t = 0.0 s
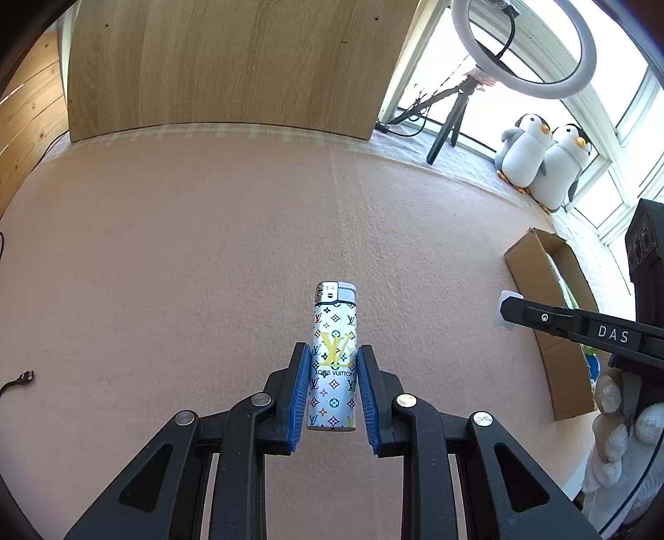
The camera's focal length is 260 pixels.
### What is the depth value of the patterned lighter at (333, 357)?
11.5 centimeters

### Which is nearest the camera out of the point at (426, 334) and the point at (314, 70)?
The point at (426, 334)

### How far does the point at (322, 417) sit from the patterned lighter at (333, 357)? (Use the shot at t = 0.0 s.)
2.9 centimeters

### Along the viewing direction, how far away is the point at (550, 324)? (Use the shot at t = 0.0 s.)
11.6 centimeters

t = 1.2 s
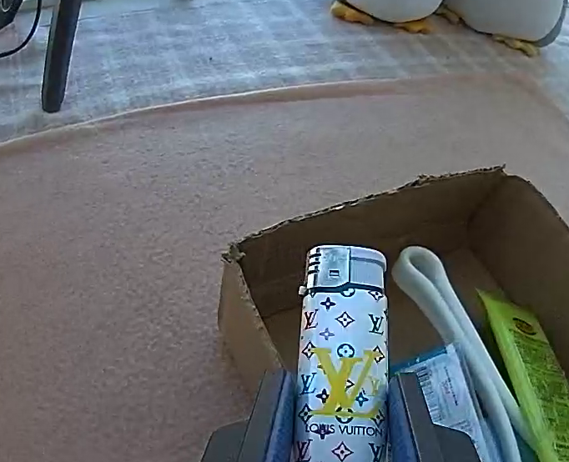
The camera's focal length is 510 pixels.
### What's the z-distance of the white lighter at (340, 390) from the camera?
11.4 centimeters

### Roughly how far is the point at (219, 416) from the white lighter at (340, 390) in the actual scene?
12.0 centimeters

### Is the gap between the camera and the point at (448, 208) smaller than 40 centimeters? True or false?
True

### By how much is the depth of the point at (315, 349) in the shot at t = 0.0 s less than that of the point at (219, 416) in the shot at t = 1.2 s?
9.8 centimeters

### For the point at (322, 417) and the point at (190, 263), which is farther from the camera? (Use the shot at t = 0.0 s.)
The point at (190, 263)

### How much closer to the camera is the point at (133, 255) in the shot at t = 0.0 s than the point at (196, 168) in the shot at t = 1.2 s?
13.7 centimeters

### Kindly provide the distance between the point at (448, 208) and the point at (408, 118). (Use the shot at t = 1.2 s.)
13.6 centimeters

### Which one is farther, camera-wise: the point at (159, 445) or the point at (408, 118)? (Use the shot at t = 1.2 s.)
The point at (408, 118)

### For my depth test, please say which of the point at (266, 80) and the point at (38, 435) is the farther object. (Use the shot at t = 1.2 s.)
The point at (266, 80)

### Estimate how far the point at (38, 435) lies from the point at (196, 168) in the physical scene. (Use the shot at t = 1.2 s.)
17.7 centimeters

